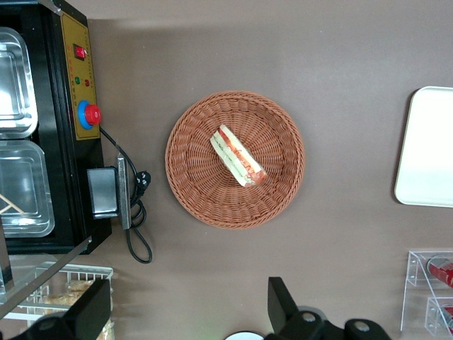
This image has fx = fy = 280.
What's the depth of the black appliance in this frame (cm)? 49.3 cm.
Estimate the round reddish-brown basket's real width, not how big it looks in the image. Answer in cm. 29.2 cm.
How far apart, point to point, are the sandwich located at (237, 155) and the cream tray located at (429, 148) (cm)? 43.6 cm.
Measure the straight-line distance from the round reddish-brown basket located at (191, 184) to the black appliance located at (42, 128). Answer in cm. 30.2 cm.
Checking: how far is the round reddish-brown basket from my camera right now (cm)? 62.1 cm.
